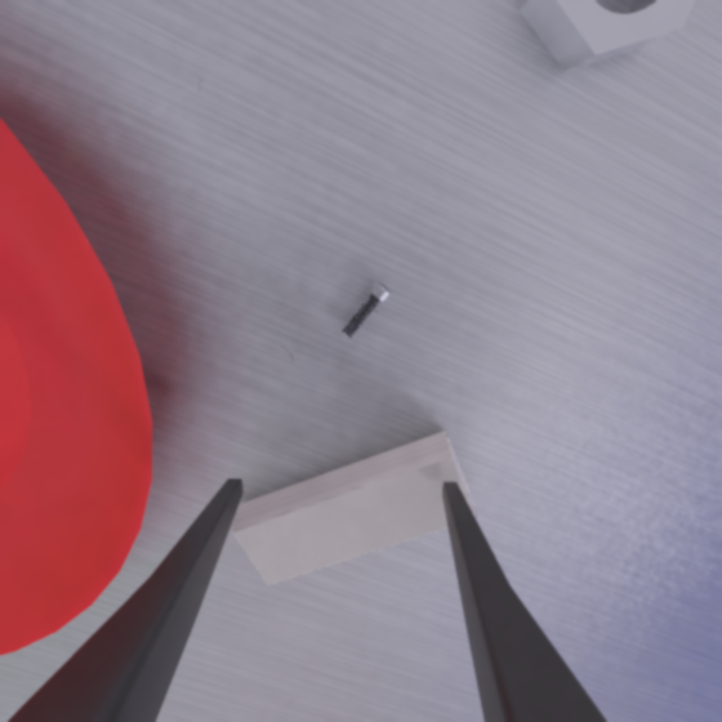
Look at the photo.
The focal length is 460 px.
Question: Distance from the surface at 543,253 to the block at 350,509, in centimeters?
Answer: 9.9

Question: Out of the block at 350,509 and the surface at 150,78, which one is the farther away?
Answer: block at 350,509

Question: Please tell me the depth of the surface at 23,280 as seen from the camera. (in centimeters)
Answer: 12.9

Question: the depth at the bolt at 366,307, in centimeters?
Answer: 13.6

